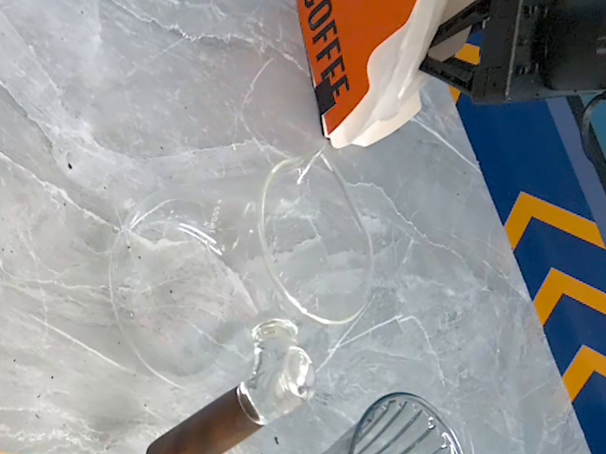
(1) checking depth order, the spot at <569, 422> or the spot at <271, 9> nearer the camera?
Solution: The spot at <271, 9>
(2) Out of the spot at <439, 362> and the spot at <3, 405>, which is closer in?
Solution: The spot at <3, 405>
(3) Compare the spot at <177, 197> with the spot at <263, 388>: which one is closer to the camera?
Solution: The spot at <263, 388>
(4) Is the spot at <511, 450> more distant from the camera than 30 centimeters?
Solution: Yes
